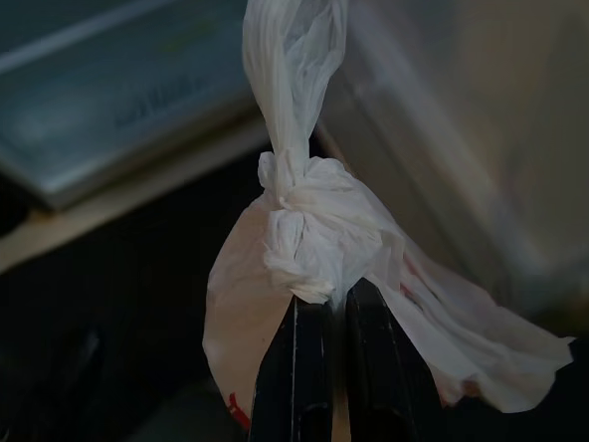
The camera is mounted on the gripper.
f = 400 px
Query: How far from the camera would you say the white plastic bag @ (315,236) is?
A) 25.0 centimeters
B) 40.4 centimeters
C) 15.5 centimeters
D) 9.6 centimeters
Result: D
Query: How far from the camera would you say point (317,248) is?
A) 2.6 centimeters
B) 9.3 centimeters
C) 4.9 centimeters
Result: B
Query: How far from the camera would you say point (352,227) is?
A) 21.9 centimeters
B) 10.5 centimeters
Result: B
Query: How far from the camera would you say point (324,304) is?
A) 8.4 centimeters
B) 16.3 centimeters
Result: A
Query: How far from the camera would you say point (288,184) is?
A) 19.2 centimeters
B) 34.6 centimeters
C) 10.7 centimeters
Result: C
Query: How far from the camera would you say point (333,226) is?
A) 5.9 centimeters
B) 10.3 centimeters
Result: B
